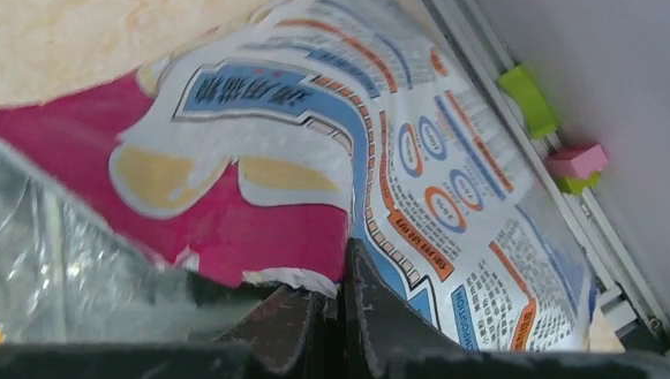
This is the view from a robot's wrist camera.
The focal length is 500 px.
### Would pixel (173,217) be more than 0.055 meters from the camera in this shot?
yep

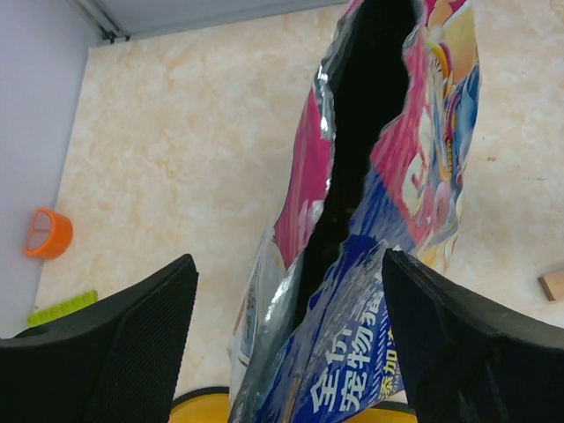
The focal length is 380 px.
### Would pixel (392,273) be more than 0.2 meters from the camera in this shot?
nope

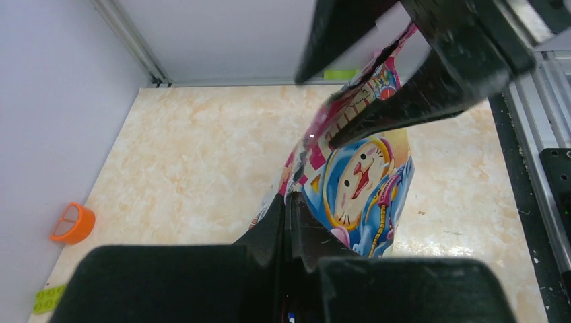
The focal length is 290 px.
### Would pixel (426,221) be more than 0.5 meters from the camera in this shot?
nope

